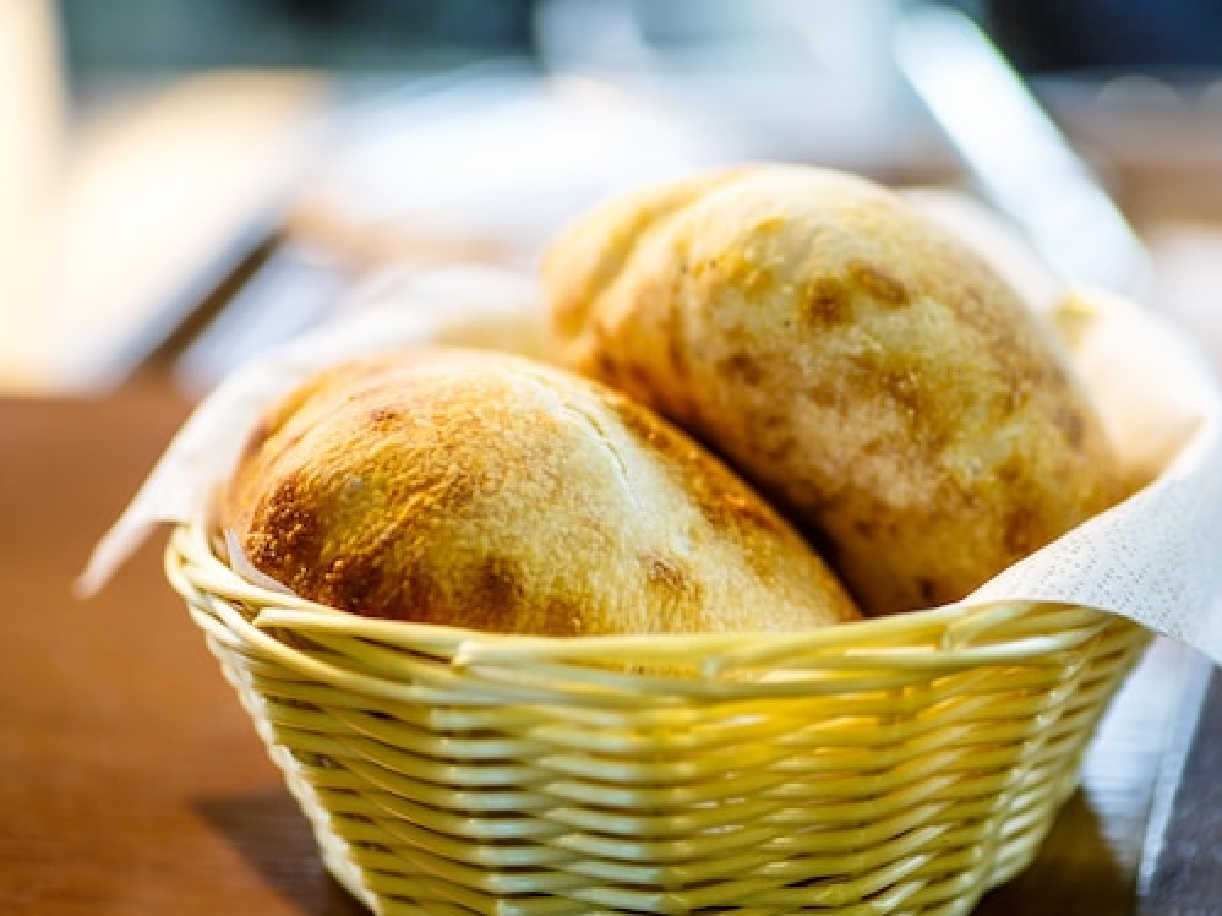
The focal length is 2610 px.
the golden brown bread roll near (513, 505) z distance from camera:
515 millimetres
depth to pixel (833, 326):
557 millimetres
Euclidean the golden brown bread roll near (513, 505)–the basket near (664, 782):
66 millimetres
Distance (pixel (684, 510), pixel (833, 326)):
53 millimetres
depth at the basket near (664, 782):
489 millimetres
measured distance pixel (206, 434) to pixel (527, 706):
162 millimetres
